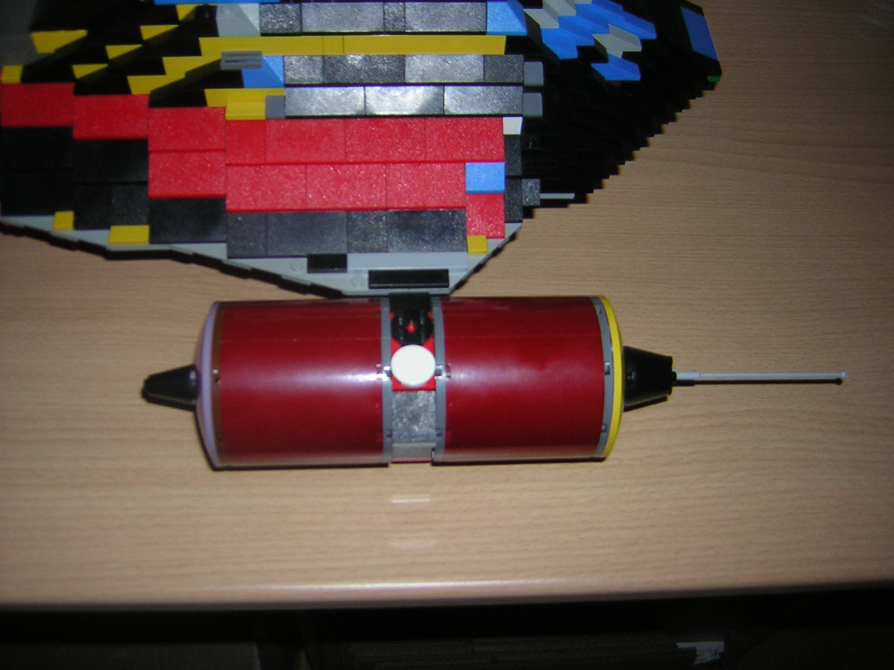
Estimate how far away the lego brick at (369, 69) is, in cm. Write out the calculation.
Edges: (323, 69), (405, 69)
Real size ≈ 3.3 cm
Size in the image = 405 - 323 = 82 px
Focal length ≈ 930 px
Distance from the camera = focal length × real size / size in the image = 930 × 3.3 / 82 = 37.4 cm
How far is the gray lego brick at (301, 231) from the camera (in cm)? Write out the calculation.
Edges: (266, 234), (346, 233)
Real size ≈ 3.2 cm
Size in the image = √((346 - 266)² + (234 - 233)²) = 80 px
Distance from the camera = focal length × real size / size in the image = 930 × 3.2 / 80 = 37.2 cm
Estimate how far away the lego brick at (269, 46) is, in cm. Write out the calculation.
Edges: (199, 48), (323, 44)
Real size ≈ 4.8 cm
Size in the image = √((323 - 199)² + (48 - 44)²) = 124 px
Distance from the camera = focal length × real size / size in the image = 930 × 4.8 / 124 = 36.0 cm
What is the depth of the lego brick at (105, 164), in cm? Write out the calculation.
Edges: (72, 162), (147, 161)
Real size ≈ 3.1 cm
Size in the image = √((147 - 72)² + (162 - 161)²) = 75 px
Distance from the camera = focal length × real size / size in the image = 930 × 3.1 / 75 = 38.4 cm
